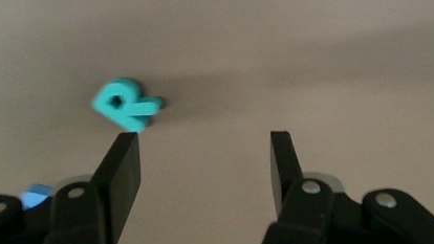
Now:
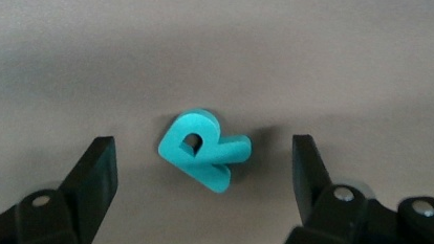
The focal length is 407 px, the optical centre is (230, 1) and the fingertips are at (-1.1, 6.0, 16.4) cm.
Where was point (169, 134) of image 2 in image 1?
[99, 95]
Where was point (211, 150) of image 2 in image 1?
[129, 106]
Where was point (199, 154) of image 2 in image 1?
[120, 108]
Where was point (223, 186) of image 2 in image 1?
[137, 129]
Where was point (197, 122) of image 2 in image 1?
[120, 88]
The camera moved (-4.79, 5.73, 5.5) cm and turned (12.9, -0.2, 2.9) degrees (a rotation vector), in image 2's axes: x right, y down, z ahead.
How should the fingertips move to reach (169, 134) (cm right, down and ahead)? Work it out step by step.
Match in image 1: (99, 95)
Lens distortion: small
Without the rotation = (99, 95) rotated by (-12.9, 0.2, -2.9) degrees = (97, 206)
Parallax in x = 97 - 169 = -72 px
Pixels from centre = 97 - 230 = -133 px
Depth = (focal length · move right - pixels from centre · move ahead) / parallax = (407 · (-4.79) - (-133) · 5.5) / (-72) = (-1949.53 - (-731.5)) / (-72) = -1218.03 / (-72) = 16.9 cm
Right of the camera = (x - centre x) · depth / focal length = (169 - 230) · 16.9 / 407 = -2.5 cm
Down from the camera = (y - centre y) · depth / focal length = (134 - 1) · 16.9 / 407 = 5.5 cm
Offset = (right, down, depth) - fingertips = (-2.5, 5.5, 16.9) - (-1.1, 6.0, 16.4) = (-1.4, -0.5, 0.5) cm
Between the fingers? maybe
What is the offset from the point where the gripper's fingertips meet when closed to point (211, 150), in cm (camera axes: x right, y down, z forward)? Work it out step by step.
Match in image 1: (129, 106)
Lens distortion: small
Without the rotation = (129, 106) rotated by (-12.9, 0.2, -2.9) degrees = (130, 217)
Parallax in x = 130 - 211 = -81 px
Pixels from centre = 130 - 230 = -100 px
Depth = (focal length · move right - pixels from centre · move ahead) / parallax = (407 · (-4.79) - (-100) · 5.5) / (-81) = (-1949.53 - (-550)) / (-81) = -1399.53 / (-81) = 17.3 cm
Right of the camera = (x - centre x) · depth / focal length = (211 - 230) · 17.3 / 407 = -0.8 cm
Down from the camera = (y - centre y) · depth / focal length = (150 - 1) · 17.3 / 407 = 6.3 cm
Offset = (right, down, depth) - fingertips = (-0.8, 6.3, 17.3) - (-1.1, 6.0, 16.4) = (0.3, 0.3, 0.9) cm
Between the fingers? maybe
